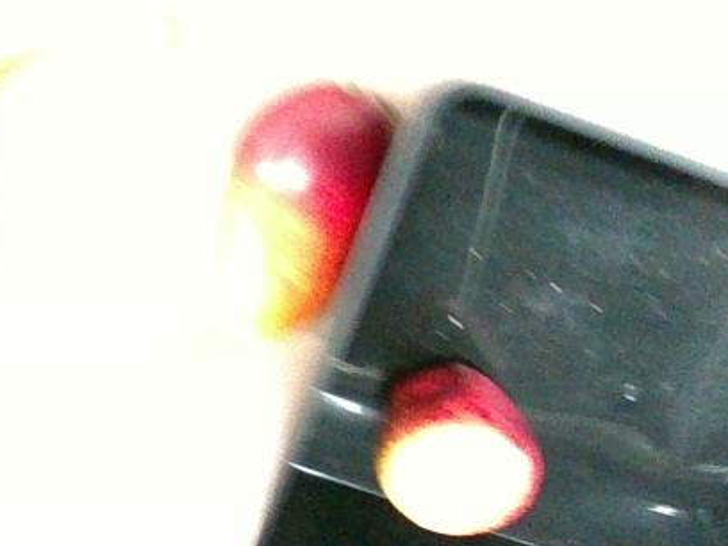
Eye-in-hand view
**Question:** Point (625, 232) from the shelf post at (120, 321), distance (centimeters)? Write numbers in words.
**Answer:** Shelf post not visible.

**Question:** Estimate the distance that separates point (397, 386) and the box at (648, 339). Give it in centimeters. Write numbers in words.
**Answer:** Twelve centimetres.

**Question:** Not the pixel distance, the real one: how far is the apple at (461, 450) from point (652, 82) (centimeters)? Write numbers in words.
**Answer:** Seventeen centimetres.

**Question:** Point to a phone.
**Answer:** No phone in this image.

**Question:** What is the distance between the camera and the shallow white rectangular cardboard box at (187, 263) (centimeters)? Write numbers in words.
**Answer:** Not visible.

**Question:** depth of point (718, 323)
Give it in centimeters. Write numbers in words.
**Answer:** Thirty-four centimetres.

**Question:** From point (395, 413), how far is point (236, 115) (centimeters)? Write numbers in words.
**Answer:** Fifteen centimetres.

